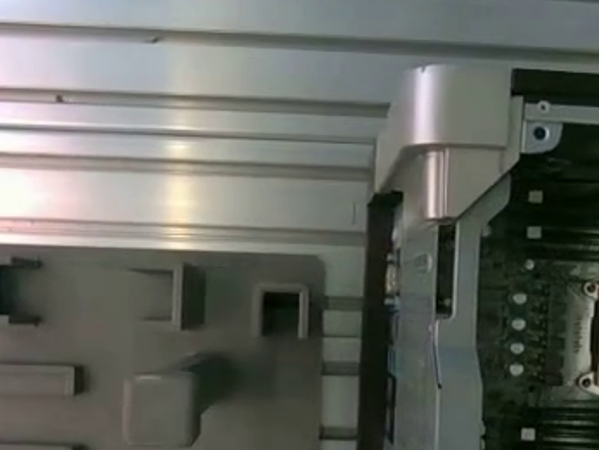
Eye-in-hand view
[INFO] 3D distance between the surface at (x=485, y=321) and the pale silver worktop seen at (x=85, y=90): 278 mm.
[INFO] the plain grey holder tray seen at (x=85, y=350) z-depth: 407 mm.
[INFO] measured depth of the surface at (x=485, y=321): 398 mm.
